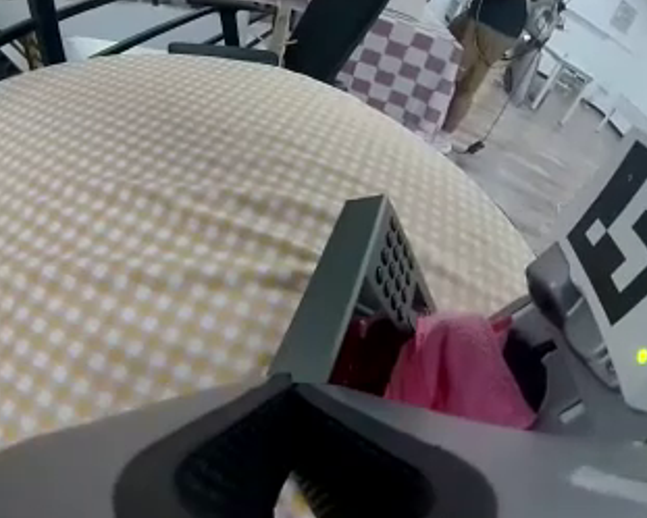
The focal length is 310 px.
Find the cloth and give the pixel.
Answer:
(458, 367)

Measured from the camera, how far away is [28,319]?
18.4cm

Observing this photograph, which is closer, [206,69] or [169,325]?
[169,325]

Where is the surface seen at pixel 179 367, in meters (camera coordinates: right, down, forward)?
(-0.102, 0.081, 0.209)

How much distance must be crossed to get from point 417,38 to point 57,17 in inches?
51.16

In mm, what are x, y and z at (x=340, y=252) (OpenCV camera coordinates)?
(9, -3, 172)

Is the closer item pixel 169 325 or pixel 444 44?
pixel 169 325

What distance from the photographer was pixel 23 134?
274 millimetres

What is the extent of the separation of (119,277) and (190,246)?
6.6cm

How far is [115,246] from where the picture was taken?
239mm

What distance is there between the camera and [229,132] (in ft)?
1.181

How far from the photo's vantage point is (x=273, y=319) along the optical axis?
24.7 centimetres

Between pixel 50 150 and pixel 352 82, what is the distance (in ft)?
4.395

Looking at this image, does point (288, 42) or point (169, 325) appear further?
point (288, 42)

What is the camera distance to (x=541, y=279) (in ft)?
0.422

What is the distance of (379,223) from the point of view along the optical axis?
17.4 cm

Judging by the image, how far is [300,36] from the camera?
941 millimetres

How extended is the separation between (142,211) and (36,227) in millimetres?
107
